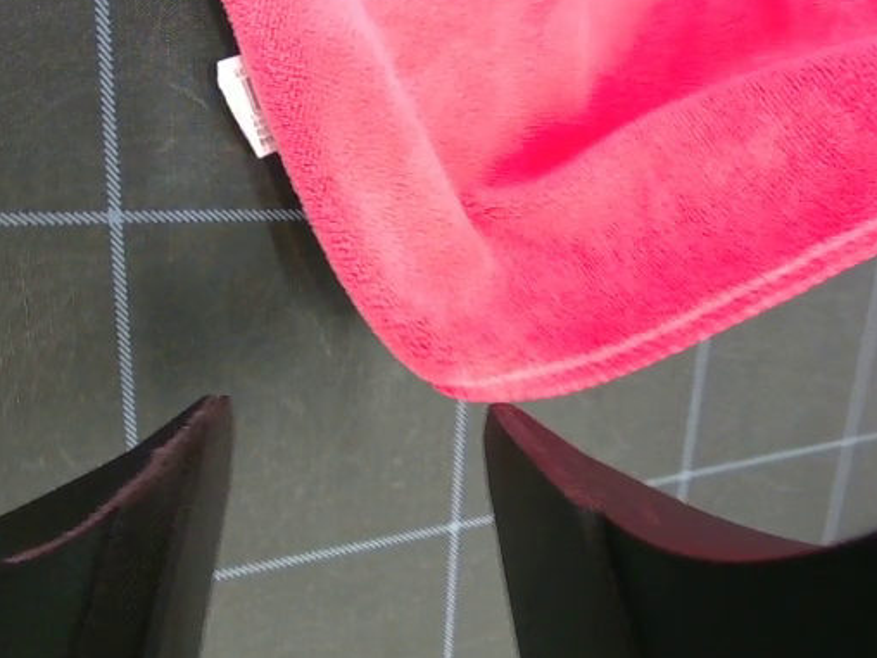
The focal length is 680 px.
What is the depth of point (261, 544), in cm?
21.0
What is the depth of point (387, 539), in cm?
22.8
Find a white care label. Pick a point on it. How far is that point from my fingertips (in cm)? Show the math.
Where the fingertips would meet: at (357, 420), depth ≈ 14.9 cm
White care label: at (235, 83), depth ≈ 17.5 cm
Ahead = object depth - fingertip depth = 17.5 - 14.9 = 2.6 cm
Right of the fingertips ≈ -3.2 cm
Down from the fingertips ≈ -8.4 cm
Straight-line distance = sqrt(ahead^2 + right^2 + down^2) = sqrt(2.6^2 + (-3.2)^2 + (-8.4)^2) = 9.4 cm
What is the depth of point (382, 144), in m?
0.181
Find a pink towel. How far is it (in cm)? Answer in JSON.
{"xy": [575, 142], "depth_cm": 21.1}
